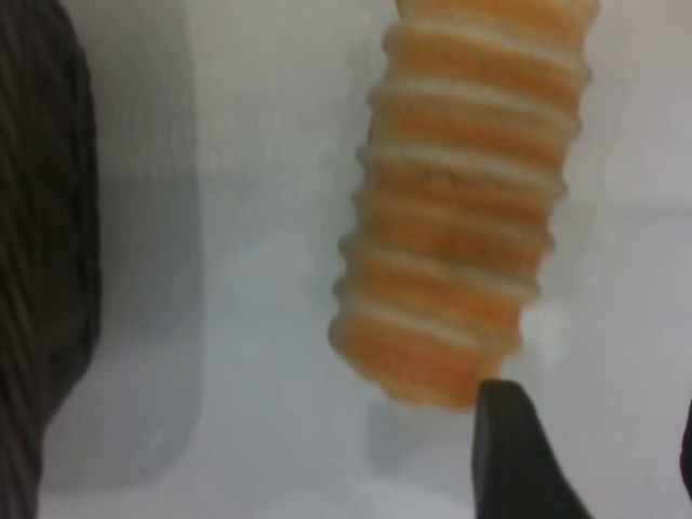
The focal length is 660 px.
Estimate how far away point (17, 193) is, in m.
0.150
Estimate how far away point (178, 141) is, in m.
0.242
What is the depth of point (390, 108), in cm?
19.7
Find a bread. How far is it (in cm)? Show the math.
Pixel: (474, 127)
Edge pixels: (366, 175), (551, 211)
Size in pixels = sqrt((551 - 366)^2 + (211 - 175)^2) = 188 px
Physical size ≈ 5.5 cm
Depth = focal length * physical size / size in pixels = 660 * 5.5 / 188 = 19.3 cm
